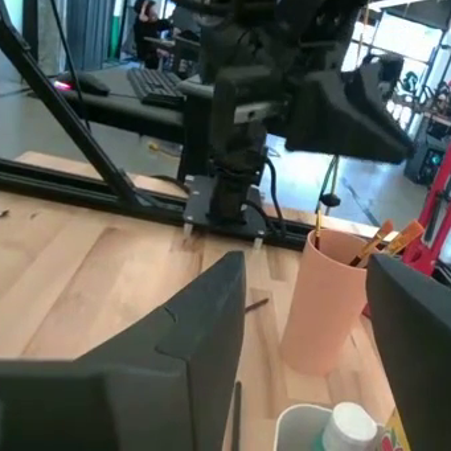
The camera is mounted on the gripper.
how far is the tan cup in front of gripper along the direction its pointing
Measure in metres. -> approximately 0.239m
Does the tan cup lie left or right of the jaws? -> right
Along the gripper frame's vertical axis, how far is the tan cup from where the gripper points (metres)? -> down: 0.149m
